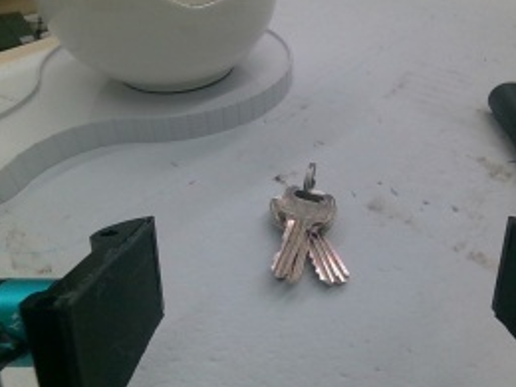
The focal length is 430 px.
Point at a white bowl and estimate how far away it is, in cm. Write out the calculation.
Position in the image: (165, 44)
Endpoints: (62, 44), (253, 44)
Apparent span = 253 − 62 = 191 px
Real span ≈ 10.2 cm
Depth = focal length × real span ÷ apparent span = 430 × 10.2 ÷ 191 = 23.0 cm
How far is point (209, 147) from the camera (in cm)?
24.4
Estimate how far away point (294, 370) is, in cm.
15.0
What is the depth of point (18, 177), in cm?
21.4
